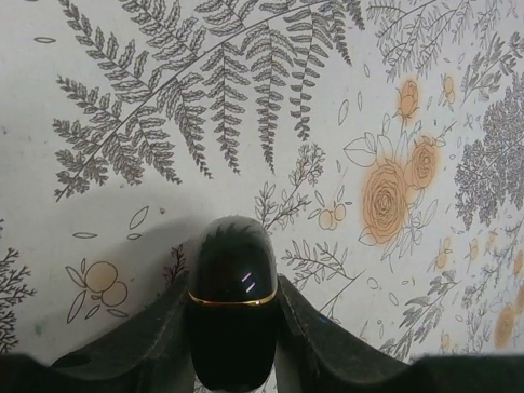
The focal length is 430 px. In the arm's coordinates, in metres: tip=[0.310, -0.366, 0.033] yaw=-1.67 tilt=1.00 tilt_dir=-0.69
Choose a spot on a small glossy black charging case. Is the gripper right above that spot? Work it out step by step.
Small glossy black charging case: pixel (232, 293)
Spot straight below the gripper: (214, 277)
Gap right in the image ≈ -0.026 m (measured in the arm's xy plane; from this camera angle, the point appears right of the landing spot)
Gap up in the image ≈ 0.006 m (measured in the arm's xy plane; from this camera angle, the point appears below the landing spot)
Image right, in the arm's axes = (cos(yaw), sin(yaw)) = (cos(-1.67), sin(-1.67)) = (-0.099, -0.995)
Image up, in the arm's axes = (-sin(yaw), cos(yaw)) = (0.995, -0.099)
Move = gap right * image right + gap up * image up = -0.026 * (-0.099, -0.995) + 0.006 * (0.995, -0.099) = (0.009, 0.025) m
Goal = tip + move = (0.310, -0.366) + (0.009, 0.025) = (0.319, -0.341) m
Distance to move = sqrt(0.009^2 + 0.025^2) = 0.027 m
Lined up (within 0.02 m)? 0.027 >= 0.02, so no
